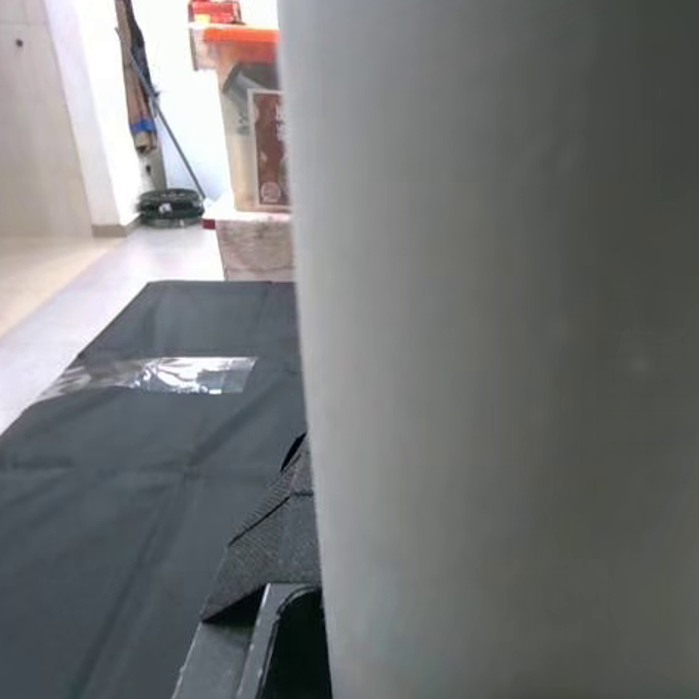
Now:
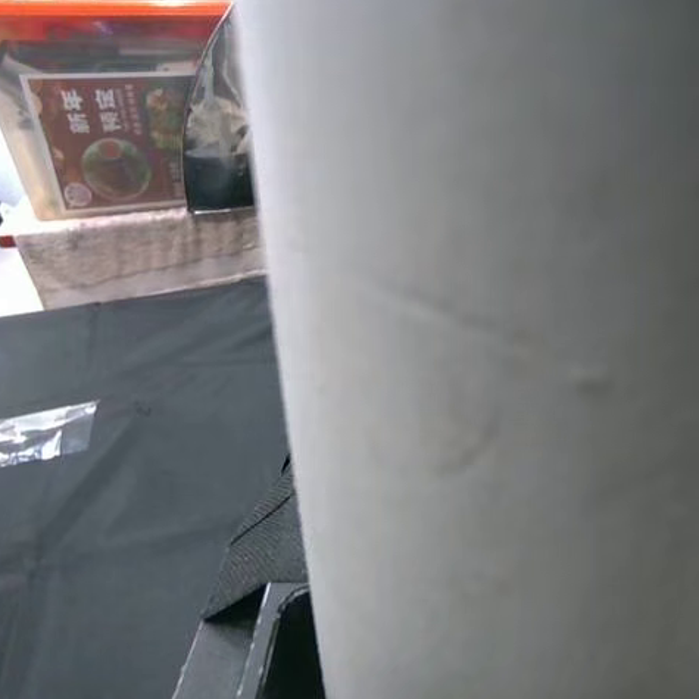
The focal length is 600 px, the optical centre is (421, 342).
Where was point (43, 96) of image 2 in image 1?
[261, 107]
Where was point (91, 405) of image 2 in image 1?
[251, 360]
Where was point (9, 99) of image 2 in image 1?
[235, 108]
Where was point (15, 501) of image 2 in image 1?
[183, 419]
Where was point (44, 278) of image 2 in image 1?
[231, 259]
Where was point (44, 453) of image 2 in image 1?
[210, 389]
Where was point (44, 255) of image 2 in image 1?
[235, 239]
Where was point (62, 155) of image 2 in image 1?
[266, 157]
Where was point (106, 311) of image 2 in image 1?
[276, 289]
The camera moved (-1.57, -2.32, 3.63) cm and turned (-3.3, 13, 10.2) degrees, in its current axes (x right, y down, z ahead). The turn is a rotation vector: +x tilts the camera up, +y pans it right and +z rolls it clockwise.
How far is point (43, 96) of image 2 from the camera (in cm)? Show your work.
Same point in image 1: (261, 107)
Lens distortion: small
With the camera's turn undone = (261, 107) rotated by (3.3, -13, -10.2) degrees = (47, 89)
Parallax in y = 89 - 96 = -7 px, too small to triangulate
Estimated depth ~ 79.1 cm
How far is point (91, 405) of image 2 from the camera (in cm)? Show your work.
Same point in image 1: (251, 360)
Lens distortion: small
With the camera's turn undone = (251, 360) rotated by (3.3, -13, -10.2) degrees = (96, 371)
Parallax in y = 371 - 405 = -34 px
Pixels from centre = 371 - 342 = 29 px
Depth = (focal length * move down - pixels from centre * move ahead) / parallax = (600 * (-2.32) - 29 * 3.63) / (-34) = (-1392 - 105.27) / (-34) = -1497.27 / (-34) = 44.0 cm
